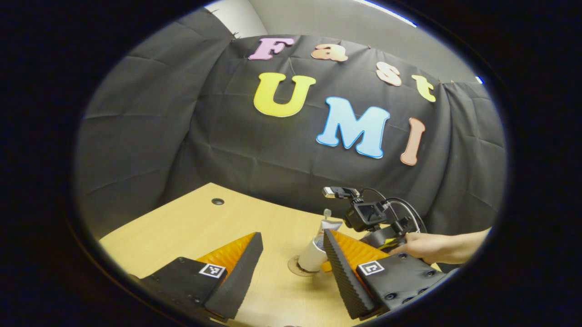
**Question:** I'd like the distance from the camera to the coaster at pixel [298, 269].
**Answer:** Around 13.0 inches.

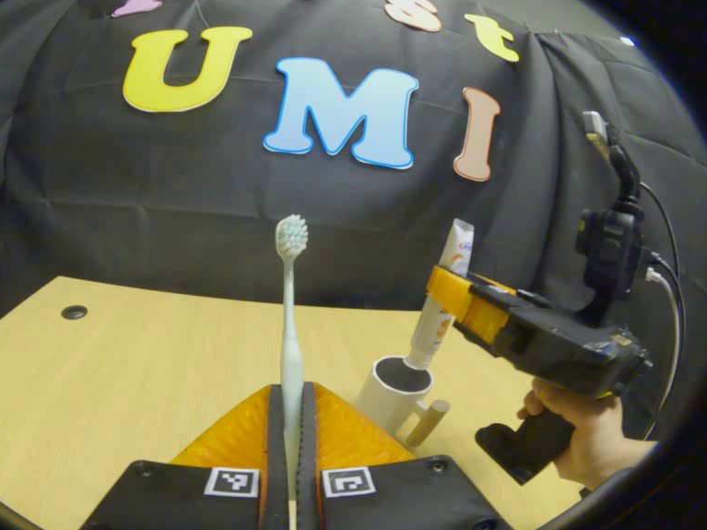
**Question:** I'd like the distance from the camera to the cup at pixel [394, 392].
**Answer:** Around 12.5 inches.

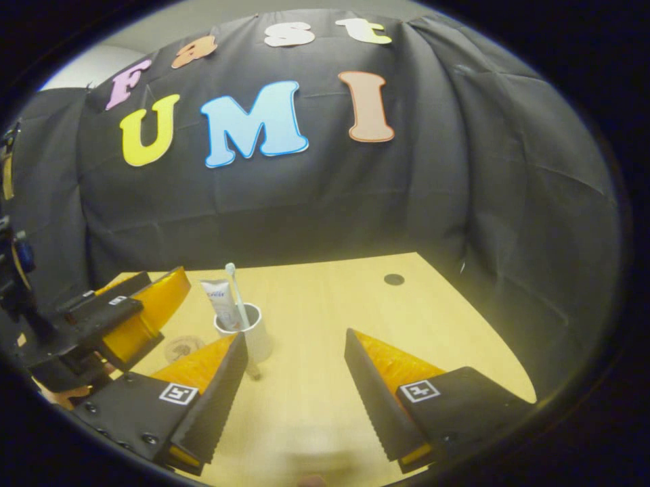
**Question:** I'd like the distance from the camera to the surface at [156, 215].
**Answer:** Around 25.5 inches.

